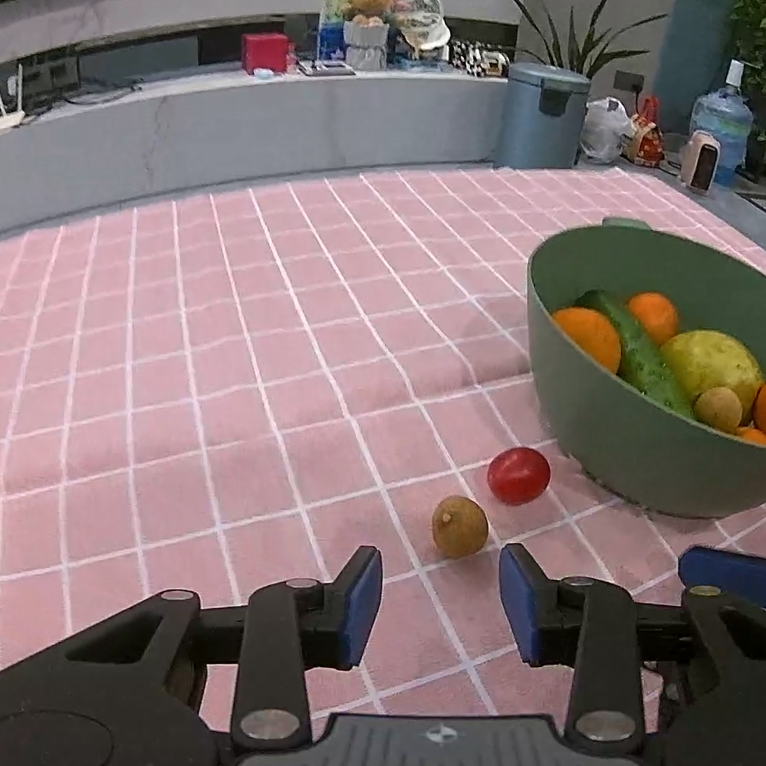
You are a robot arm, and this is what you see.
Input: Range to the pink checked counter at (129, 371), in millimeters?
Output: 306 millimeters.
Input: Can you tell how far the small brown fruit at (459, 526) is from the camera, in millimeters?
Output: 231 millimeters.
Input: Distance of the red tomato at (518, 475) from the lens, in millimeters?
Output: 256 millimeters.
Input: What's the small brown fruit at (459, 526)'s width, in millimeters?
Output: 24 millimeters.
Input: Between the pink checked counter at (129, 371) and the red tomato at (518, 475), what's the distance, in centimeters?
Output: 23.2 centimeters.
